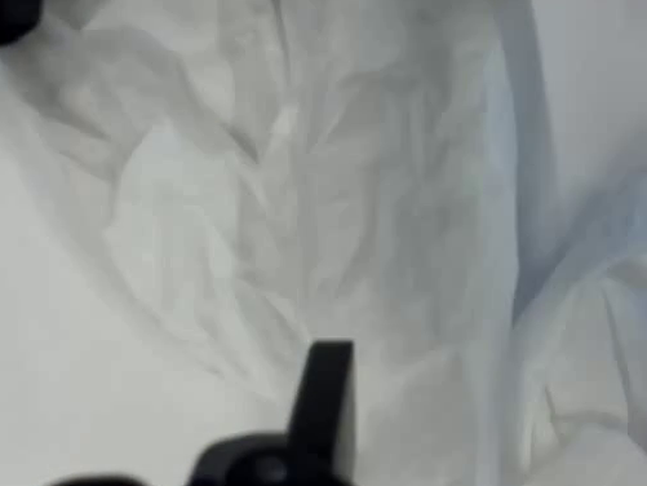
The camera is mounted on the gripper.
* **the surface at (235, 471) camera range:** 4.5 inches.
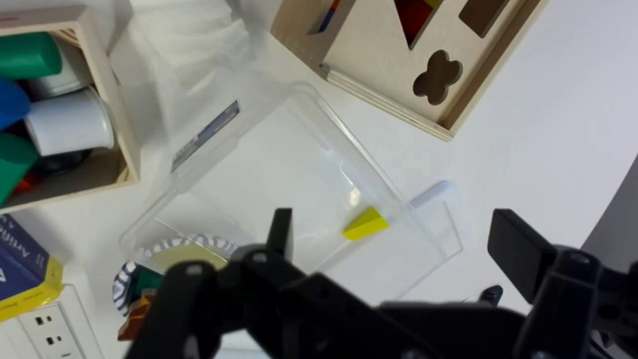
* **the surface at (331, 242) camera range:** 20.8 inches.
